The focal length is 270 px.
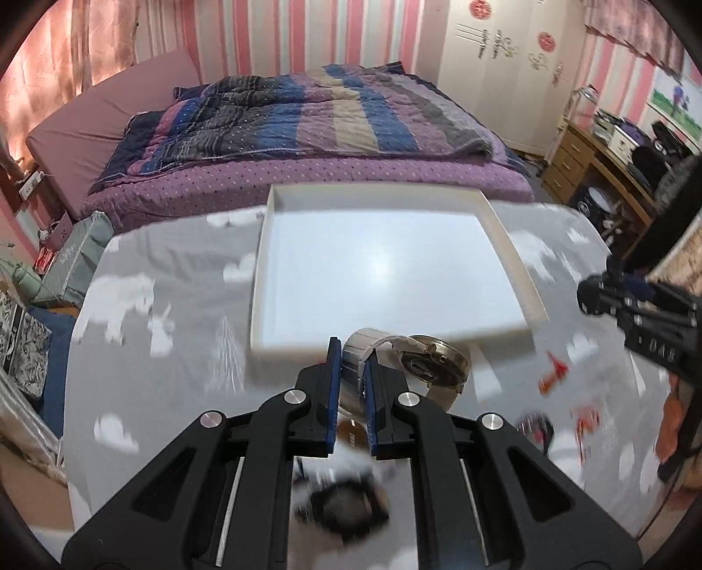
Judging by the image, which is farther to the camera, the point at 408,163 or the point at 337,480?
the point at 408,163

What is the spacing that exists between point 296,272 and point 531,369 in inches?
11.91

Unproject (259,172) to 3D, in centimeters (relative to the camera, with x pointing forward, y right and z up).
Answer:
(90.8, -33.8, 39.4)

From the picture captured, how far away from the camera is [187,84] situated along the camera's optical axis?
63.49 inches

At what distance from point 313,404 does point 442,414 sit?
41mm

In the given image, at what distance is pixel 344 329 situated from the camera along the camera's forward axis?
27.4 cm

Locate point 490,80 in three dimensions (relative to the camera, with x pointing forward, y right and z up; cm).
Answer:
(166.6, 122.4, 174.6)

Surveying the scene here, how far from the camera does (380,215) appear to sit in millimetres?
378

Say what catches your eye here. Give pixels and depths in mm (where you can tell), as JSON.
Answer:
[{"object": "desk", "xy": [614, 167]}, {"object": "gold-rimmed wristwatch", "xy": [432, 364], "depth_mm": 137}, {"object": "striped quilt", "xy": [307, 119], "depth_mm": 1080}, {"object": "black scrunchie", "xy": [347, 509], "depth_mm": 170}, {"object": "white shallow tray", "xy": [385, 300], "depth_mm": 298}]

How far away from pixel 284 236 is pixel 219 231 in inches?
3.80

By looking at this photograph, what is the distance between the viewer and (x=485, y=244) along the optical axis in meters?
0.363

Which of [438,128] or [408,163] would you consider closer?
[408,163]

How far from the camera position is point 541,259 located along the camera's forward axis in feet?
1.170

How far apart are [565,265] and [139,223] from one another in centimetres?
140.0

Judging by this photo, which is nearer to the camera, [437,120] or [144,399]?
[144,399]

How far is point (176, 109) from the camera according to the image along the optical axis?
1.035 meters

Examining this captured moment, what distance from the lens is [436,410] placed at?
0.071 metres

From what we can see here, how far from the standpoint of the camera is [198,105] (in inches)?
44.09
